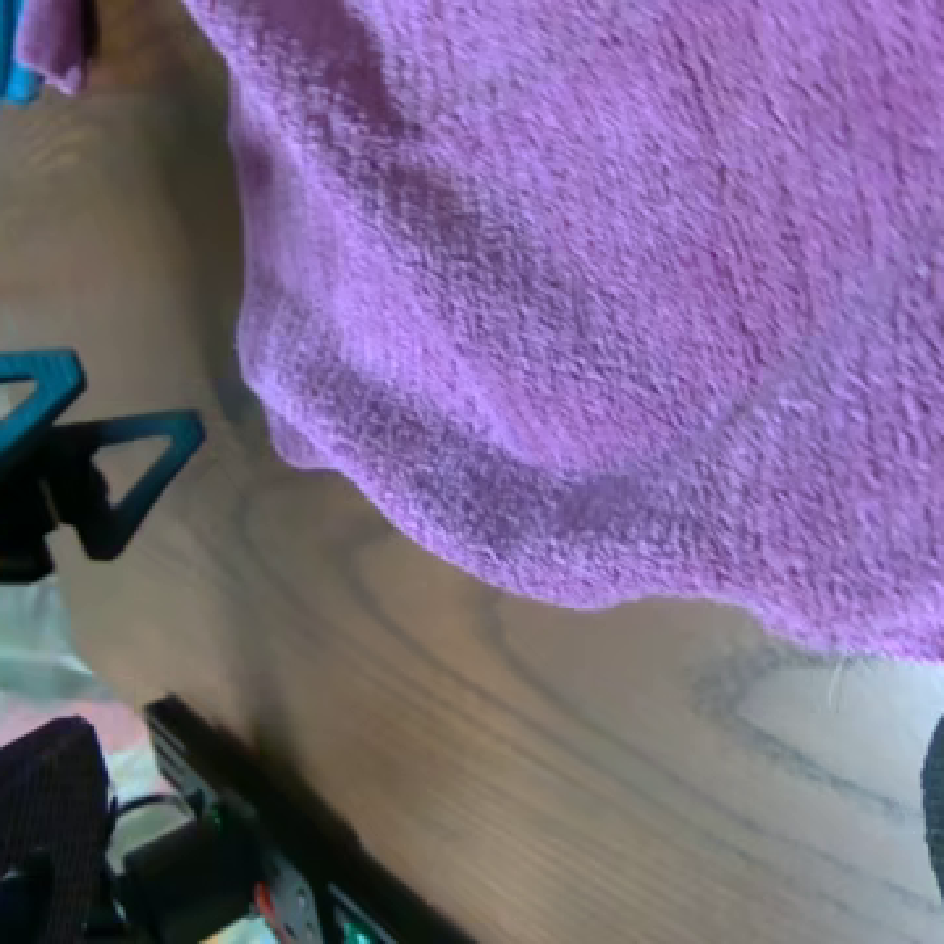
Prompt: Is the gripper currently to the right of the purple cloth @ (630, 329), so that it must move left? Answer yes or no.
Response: no

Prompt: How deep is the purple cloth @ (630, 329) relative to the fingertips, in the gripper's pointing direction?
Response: about 129 mm

